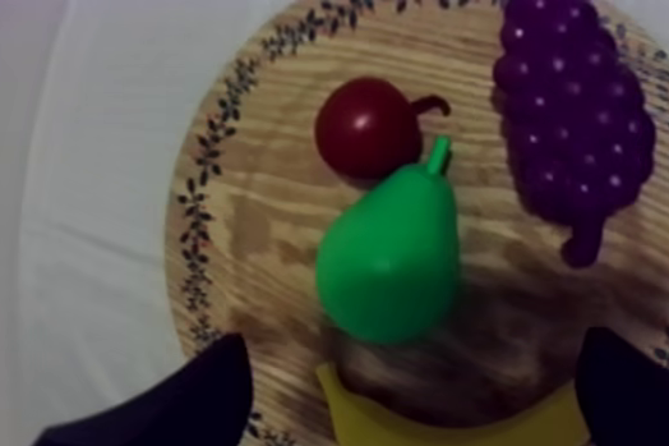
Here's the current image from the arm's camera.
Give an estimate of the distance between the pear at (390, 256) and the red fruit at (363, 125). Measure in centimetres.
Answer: 6.3 centimetres.
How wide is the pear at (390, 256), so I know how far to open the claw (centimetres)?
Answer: 6.2 centimetres.
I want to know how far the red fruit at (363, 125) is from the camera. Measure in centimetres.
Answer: 22.1 centimetres.
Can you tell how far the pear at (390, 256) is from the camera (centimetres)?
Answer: 20.4 centimetres.
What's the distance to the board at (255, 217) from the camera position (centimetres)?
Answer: 28.4 centimetres.
